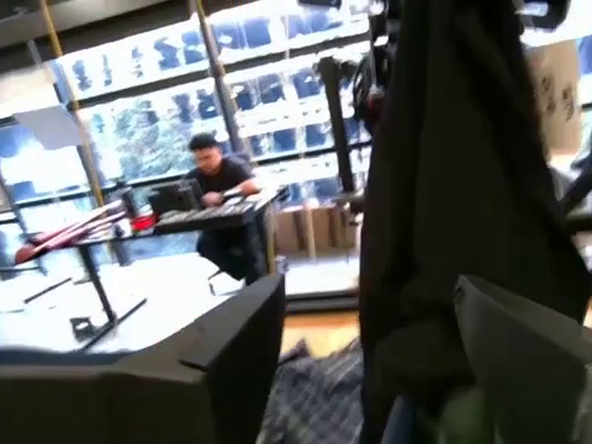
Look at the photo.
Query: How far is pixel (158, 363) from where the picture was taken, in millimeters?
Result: Around 66 millimeters.
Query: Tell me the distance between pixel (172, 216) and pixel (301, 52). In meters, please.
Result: Around 1.699 meters.
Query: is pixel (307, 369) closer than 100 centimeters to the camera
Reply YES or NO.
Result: YES.
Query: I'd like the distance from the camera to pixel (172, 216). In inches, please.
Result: Around 103.2 inches.
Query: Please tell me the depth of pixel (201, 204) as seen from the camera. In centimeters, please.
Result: Around 273.9 centimeters.
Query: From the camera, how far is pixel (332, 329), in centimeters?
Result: Around 78.3 centimeters.
